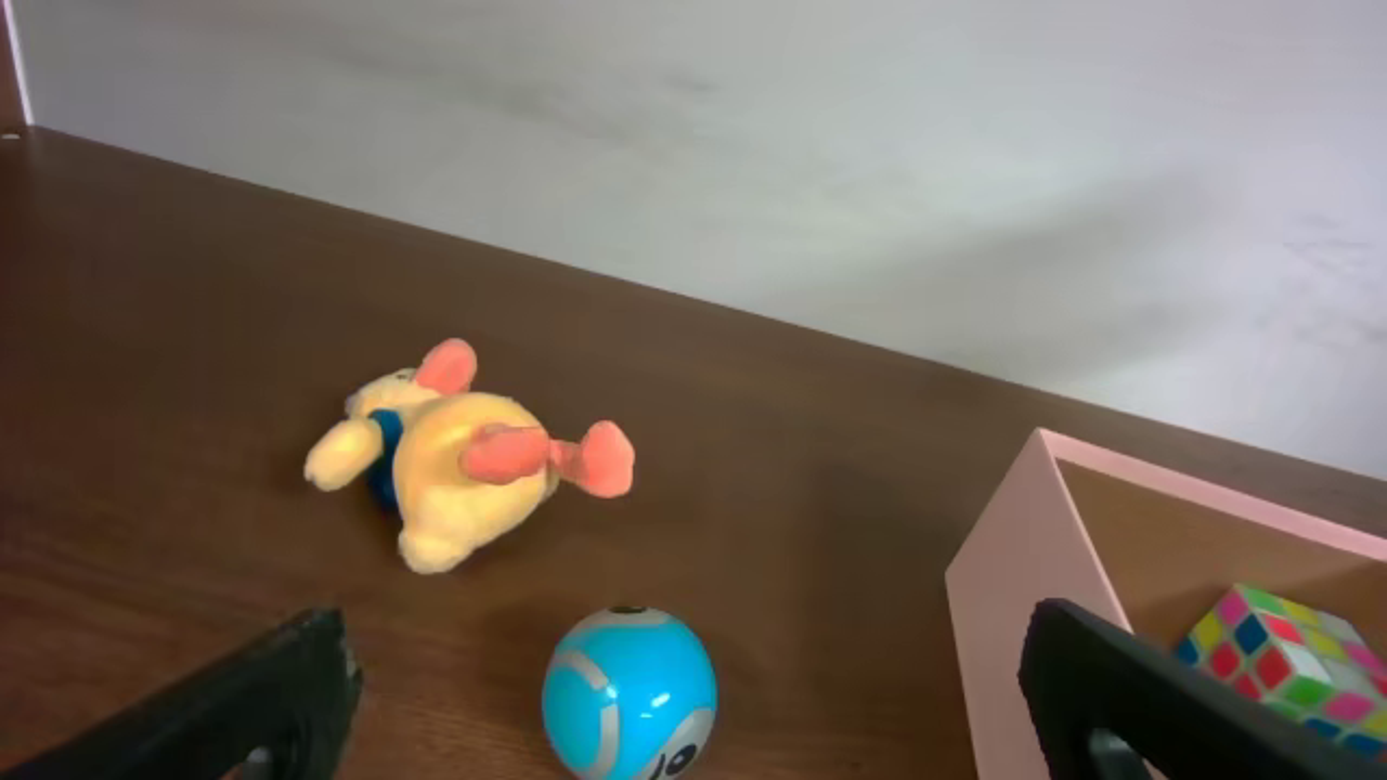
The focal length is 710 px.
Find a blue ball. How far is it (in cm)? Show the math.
Pixel: (629, 679)
Endpoints: (542, 693), (716, 693)
Apparent span = 716 - 542 = 174 px
Real span: about 5.6 cm
Distance from the camera = focal length * real span / apparent span = 710 * 5.6 / 174 = 22.9 cm
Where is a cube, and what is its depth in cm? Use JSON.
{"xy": [1288, 653], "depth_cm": 30.8}
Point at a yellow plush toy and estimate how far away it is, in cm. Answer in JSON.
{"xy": [456, 453], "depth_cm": 27.7}
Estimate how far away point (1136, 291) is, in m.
0.601
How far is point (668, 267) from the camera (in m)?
0.604
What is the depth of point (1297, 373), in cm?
63.5
